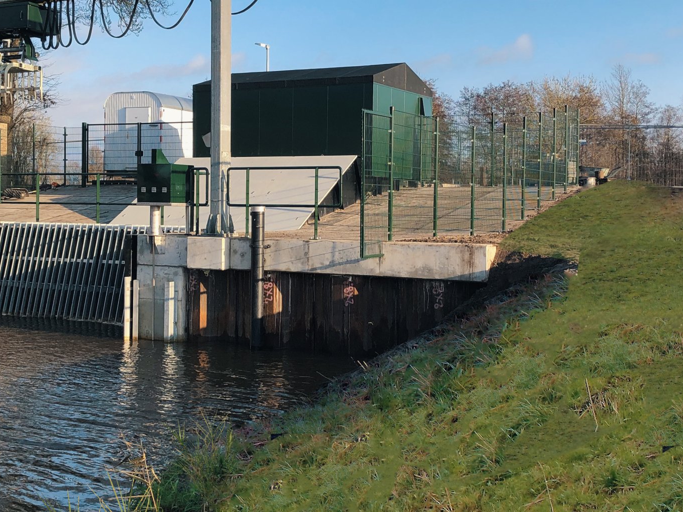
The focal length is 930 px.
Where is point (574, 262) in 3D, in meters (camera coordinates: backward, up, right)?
(-10.52, -0.07, 2.56)

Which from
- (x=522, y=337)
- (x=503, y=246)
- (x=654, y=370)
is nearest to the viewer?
(x=654, y=370)

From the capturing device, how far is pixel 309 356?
12.5 metres

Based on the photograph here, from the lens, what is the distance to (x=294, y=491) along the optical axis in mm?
6248

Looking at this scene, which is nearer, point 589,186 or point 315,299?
point 315,299

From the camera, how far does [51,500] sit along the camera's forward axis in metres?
6.67

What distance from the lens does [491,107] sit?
40.8m

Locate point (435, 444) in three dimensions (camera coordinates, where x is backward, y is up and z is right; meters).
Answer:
(-6.59, -1.32, 0.65)

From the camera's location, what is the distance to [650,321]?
813 cm

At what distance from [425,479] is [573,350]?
2.30 metres

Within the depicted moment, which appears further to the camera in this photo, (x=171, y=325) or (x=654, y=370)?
(x=171, y=325)

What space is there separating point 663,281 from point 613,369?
2589 mm

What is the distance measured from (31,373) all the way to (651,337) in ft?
23.8

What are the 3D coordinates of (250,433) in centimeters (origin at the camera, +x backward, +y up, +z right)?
(-810, -155, -80)

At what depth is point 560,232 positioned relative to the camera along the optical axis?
41.5 ft

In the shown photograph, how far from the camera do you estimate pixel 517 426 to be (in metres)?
6.58

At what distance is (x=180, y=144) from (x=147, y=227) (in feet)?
36.6

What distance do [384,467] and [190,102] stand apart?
23.6 m

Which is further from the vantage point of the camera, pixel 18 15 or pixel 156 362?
pixel 18 15

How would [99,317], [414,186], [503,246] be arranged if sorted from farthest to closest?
[414,186]
[99,317]
[503,246]

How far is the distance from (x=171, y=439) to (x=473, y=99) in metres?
35.8

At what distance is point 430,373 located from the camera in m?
8.20

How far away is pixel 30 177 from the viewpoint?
88.3ft
